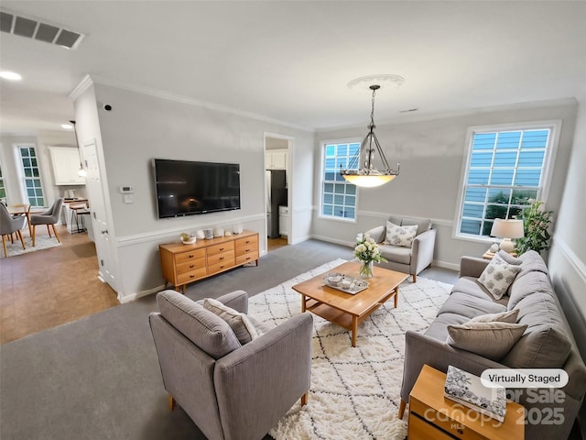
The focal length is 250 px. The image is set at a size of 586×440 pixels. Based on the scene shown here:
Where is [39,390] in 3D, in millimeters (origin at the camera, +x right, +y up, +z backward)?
(-1930, -1302, -1894)

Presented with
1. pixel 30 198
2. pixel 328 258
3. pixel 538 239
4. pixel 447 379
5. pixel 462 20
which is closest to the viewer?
pixel 447 379

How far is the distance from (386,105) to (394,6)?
2.39 meters

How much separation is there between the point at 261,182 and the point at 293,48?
279 centimetres

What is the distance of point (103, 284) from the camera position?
11.9 feet

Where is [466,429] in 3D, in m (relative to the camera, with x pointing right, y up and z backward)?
(0.79, -0.95, -1.13)

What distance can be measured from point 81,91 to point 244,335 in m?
3.54

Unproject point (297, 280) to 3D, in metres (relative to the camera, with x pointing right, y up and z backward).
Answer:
(0.06, -0.92, -3.74)

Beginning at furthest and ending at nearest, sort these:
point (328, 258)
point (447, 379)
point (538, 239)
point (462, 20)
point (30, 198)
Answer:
point (30, 198)
point (328, 258)
point (538, 239)
point (462, 20)
point (447, 379)

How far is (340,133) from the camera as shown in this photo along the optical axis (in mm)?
5449

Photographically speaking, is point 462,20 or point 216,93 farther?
point 216,93

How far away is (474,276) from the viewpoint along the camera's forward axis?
9.86 ft

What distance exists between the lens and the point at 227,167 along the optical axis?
13.1 ft

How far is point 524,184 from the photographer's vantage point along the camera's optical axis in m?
3.66

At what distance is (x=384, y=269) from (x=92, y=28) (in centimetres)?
357

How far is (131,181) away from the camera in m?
3.05

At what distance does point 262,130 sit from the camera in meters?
4.56

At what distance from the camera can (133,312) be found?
2.95 metres

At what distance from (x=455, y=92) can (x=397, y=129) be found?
5.19 feet

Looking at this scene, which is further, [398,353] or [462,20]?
[398,353]

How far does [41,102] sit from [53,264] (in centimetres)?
266

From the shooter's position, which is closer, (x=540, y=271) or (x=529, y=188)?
(x=540, y=271)

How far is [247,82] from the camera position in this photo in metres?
2.84
